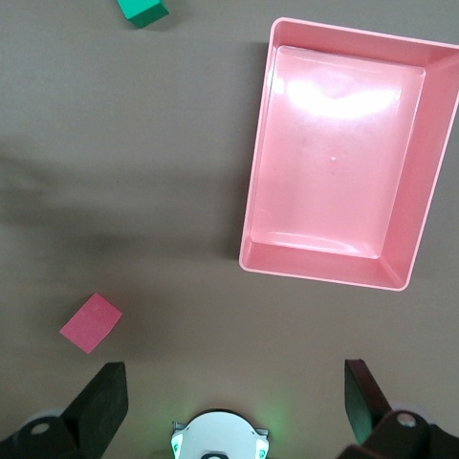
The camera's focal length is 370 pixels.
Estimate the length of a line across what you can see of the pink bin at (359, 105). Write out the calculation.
Physical size: about 32.6 cm
Opposite edges: (335, 281), (372, 32)
Apparent size = sqrt((372 - 335)^2 + (281 - 32)^2) = 252 px
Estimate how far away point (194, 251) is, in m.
0.62
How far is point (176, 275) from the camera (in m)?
0.63
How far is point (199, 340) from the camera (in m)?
0.67
